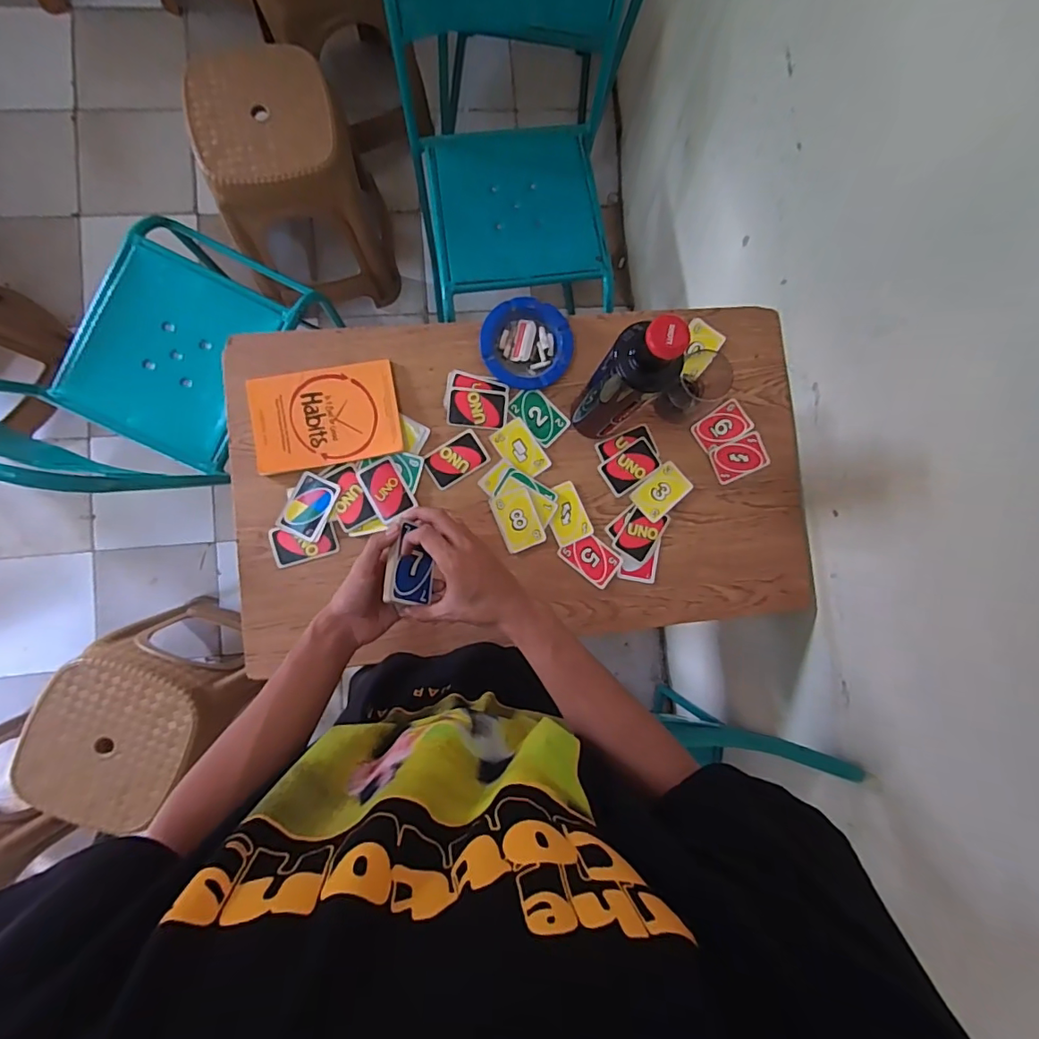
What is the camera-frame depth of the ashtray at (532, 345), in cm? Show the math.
Edge pixels: (479, 343), (574, 343)
Actual span across the line of sight ≈ 13.5 cm
Span in pixels = 574 − 479 = 95 px
Focal length ≈ 510 px
Distance from the camera = focal length × actual span / span in pixels = 510 × 13.5 / 95 = 72.5 cm
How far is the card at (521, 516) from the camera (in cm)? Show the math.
Edge pixels: (507, 491), (530, 549)
Actual span across the line of sight ≈ 8.8 cm
Span in pixels = √((530 − 507)² + (549 − 491)²) = 62 px
Distance from the camera = focal length × actual span / span in pixels = 510 × 8.8 / 62 = 72.4 cm
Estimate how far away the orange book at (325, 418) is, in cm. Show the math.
Edge pixels: (251, 428), (398, 405)
Actual span across the line of sight ≈ 20.5 cm
Span in pixels = √((398 − 251)² + (428 − 405)²) = 149 px
Distance from the camera = focal length × actual span / span in pixels = 510 × 20.5 / 149 = 70.2 cm
